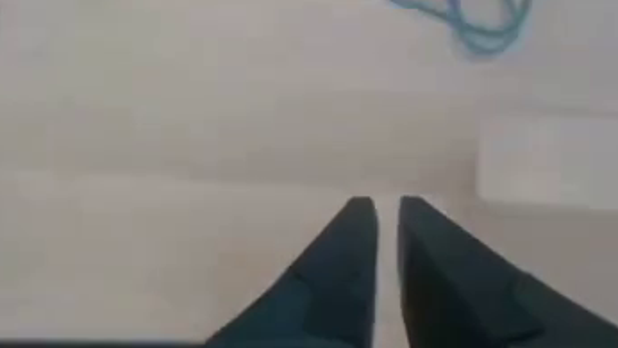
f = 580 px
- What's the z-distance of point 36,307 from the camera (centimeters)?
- Approximately 25.4 cm.
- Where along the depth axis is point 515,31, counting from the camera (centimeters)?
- 27.4 cm from the camera.
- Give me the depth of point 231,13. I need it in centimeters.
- Estimated at 26.4 cm.
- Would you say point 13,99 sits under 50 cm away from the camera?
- yep
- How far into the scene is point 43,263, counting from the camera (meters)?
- Somewhere near 0.255 m.
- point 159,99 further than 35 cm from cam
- nope
